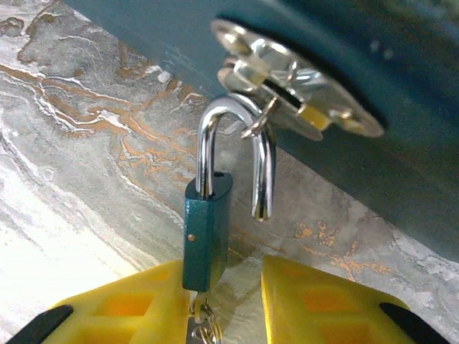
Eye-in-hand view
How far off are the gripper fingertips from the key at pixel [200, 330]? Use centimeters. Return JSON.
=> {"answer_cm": 2}
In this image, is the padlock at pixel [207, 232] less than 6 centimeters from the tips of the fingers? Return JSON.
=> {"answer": true}
